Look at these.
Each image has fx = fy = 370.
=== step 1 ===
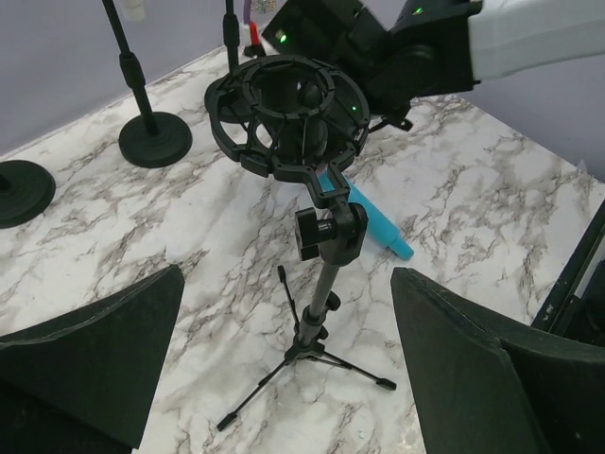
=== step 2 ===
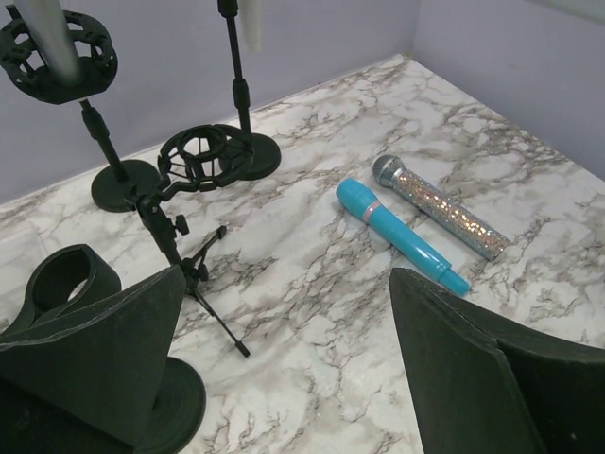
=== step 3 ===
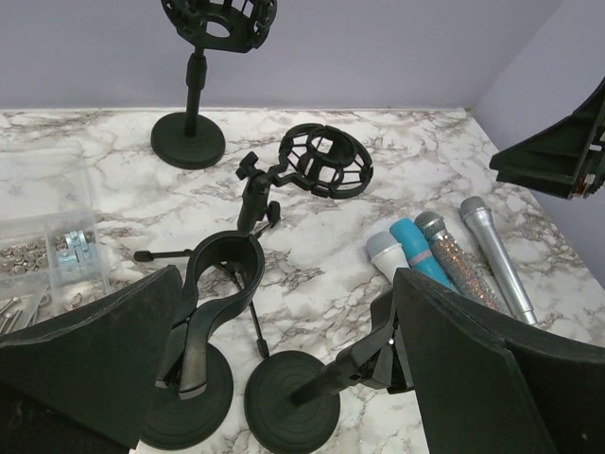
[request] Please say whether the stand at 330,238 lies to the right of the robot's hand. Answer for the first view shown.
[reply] Yes.
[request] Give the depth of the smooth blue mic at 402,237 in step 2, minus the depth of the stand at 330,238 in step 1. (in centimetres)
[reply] 34.9
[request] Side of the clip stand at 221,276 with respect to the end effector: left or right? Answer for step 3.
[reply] left
